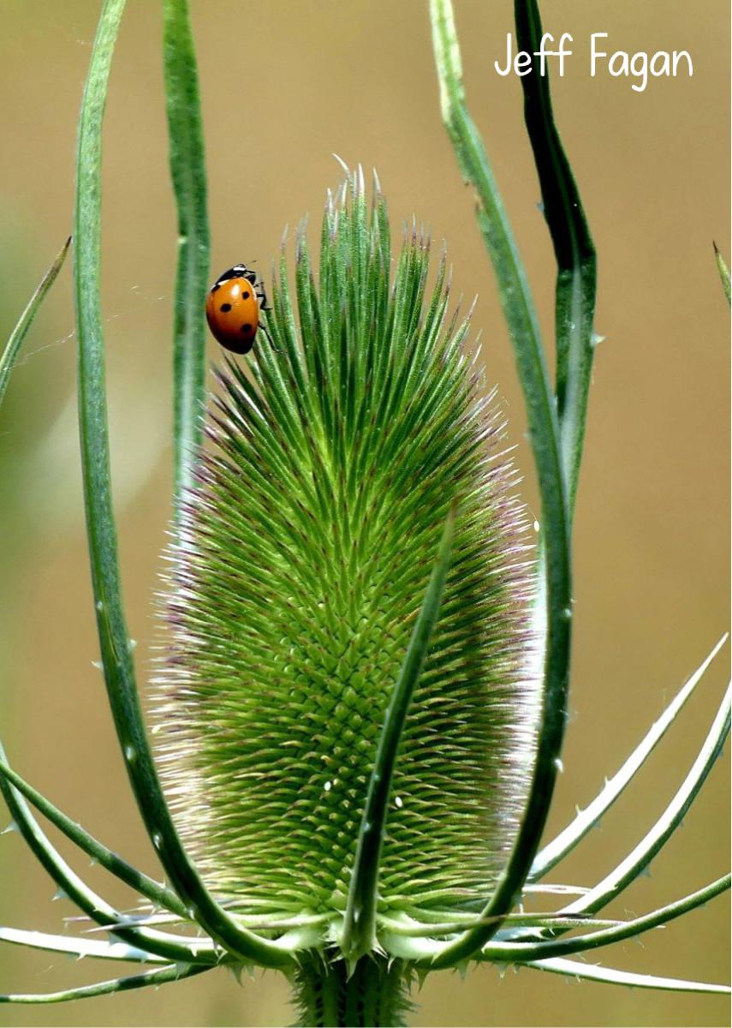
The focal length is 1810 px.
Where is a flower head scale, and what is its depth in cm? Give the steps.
Position in the image: (349, 597)
Endpoints: (334, 936), (360, 181)
Size in the image = sqrt((360 - 334)**2 + (936 - 181)**2) = 755 px
True size ~ 5.9 cm
Depth = focal length * true size / size in the image = 1810 * 5.9 / 755 = 14.1 cm
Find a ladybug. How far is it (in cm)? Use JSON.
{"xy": [235, 308], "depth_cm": 15.6}
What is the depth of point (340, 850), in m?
0.139
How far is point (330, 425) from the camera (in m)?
0.142
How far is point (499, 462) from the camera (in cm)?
14.7
